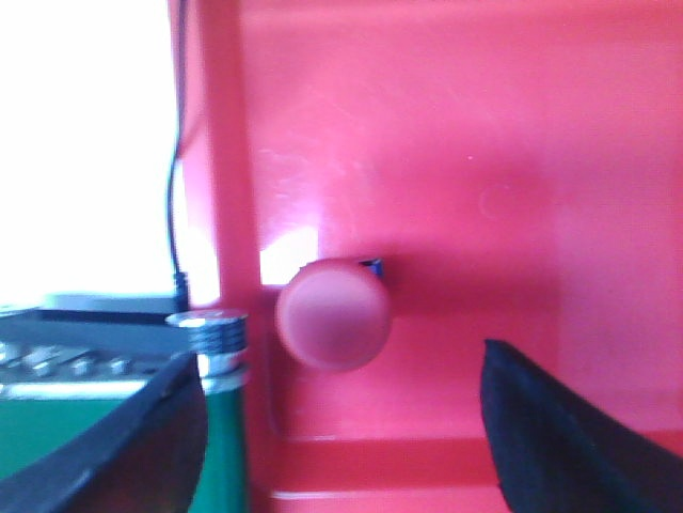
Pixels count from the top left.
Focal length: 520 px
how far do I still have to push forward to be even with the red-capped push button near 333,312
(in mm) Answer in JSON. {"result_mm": 54}
